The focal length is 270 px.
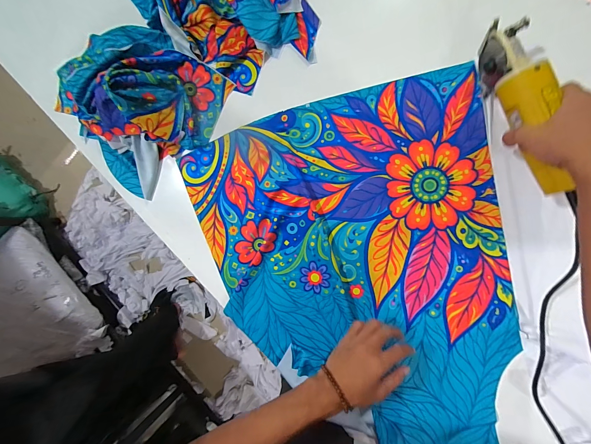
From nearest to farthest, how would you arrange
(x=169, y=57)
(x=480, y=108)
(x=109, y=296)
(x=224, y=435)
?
(x=224, y=435) → (x=480, y=108) → (x=169, y=57) → (x=109, y=296)

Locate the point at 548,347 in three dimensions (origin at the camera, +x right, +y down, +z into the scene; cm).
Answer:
(39.0, 19.2, 41.9)

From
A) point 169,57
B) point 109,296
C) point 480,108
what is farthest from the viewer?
point 109,296

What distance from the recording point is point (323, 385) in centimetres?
38.5

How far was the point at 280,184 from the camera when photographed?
49.7cm

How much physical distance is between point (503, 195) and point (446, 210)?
0.09 m

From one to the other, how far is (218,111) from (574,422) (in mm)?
778

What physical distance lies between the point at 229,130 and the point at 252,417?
0.47 meters

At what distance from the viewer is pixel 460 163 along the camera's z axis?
0.45 m

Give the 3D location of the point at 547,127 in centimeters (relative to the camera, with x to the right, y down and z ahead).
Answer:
(29.8, -11.2, 32.2)

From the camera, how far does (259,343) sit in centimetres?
51.3

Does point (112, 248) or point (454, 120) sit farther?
point (112, 248)

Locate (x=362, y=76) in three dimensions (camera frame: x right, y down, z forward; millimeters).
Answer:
(121, -262, 491)

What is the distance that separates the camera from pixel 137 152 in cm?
53.2

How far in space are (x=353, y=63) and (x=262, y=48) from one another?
0.548 feet

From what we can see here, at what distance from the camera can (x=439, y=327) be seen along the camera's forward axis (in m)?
0.45

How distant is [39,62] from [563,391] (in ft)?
3.79

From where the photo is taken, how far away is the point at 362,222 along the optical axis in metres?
0.48

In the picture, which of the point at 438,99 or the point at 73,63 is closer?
the point at 438,99

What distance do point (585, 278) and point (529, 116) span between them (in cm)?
20.9

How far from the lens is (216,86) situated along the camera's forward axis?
51.1 centimetres

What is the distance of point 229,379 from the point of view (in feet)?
4.51

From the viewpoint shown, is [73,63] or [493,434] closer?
[493,434]
